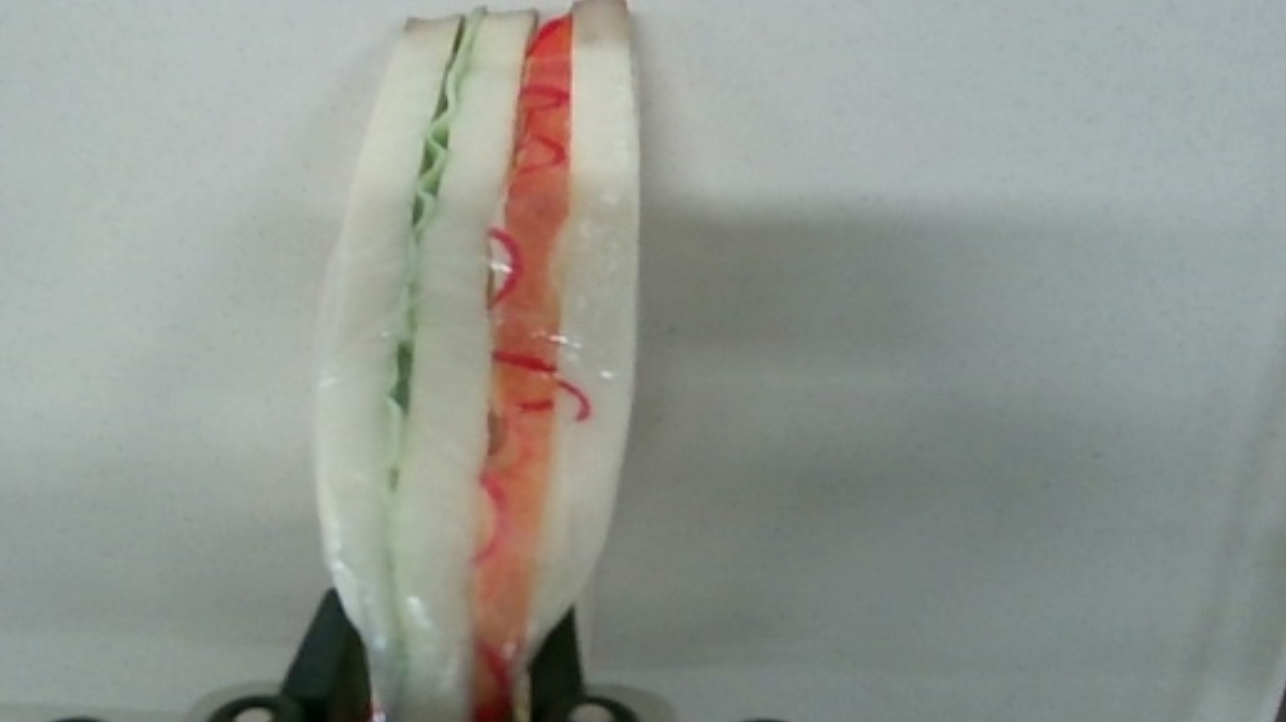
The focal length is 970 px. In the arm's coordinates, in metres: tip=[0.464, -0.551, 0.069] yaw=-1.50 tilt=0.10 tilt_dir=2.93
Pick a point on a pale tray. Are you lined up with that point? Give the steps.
Pale tray: pixel (1016, 95)
Going straight down, the gripper lands at: (452, 640)
Offset right in the image ≈ 0.113 m
Offset up in the image ≈ 0.088 m
Image right, in the arm's axes = (cos(yaw), sin(yaw)) = (cos(-1.50), sin(-1.50)) = (0.071, -0.997)
Image up, in the arm's axes = (-sin(yaw), cos(yaw)) = (0.997, 0.071)
Move = offset right * image right + offset up * image up = 0.113 * (0.071, -0.997) + 0.088 * (0.997, 0.071) = (0.096, -0.106) m
Goal = tip + move = (0.464, -0.551) + (0.096, -0.106) = (0.560, -0.657) m
Distance to move = sqrt(0.096^2 + (-0.106)^2) = 0.143 m
Lined up (within 0.02 m)? 0.143 >= 0.02, so no
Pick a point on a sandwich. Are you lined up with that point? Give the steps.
Sandwich: pixel (481, 419)
Going straight down, the gripper lands at: (452, 640)
Offset right in the image ≈ 0.006 m
Offset up in the image ≈ 0.046 m
Image right, in the arm's axes = (cos(yaw), sin(yaw)) = (cos(-1.50), sin(-1.50)) = (0.071, -0.997)
Image up, in the arm's axes = (-sin(yaw), cos(yaw)) = (0.997, 0.071)
Move = offset right * image right + offset up * image up = 0.006 * (0.071, -0.997) + 0.046 * (0.997, 0.071) = (0.046, -0.003) m
Goal = tip + move = (0.464, -0.551) + (0.046, -0.003) = (0.510, -0.554) m
Distance to move = sqrt(0.046^2 + (-0.003)^2) = 0.046 m
Lined up (within 0.02 m)? 0.046 >= 0.02, so no
